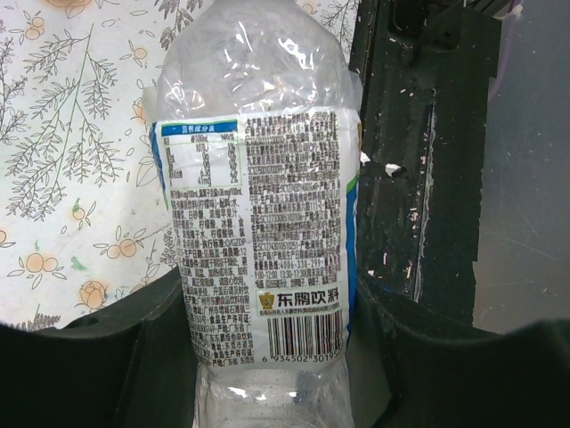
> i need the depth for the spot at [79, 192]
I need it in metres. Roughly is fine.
Approximately 0.25 metres.
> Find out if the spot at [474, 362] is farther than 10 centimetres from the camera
No
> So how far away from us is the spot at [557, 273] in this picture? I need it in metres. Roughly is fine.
The spot at [557, 273] sits about 0.32 metres away.
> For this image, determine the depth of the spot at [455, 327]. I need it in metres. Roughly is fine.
Roughly 0.07 metres.
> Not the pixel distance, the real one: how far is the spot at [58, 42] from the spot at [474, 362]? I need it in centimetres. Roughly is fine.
32 centimetres or so.
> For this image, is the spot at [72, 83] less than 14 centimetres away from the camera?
No
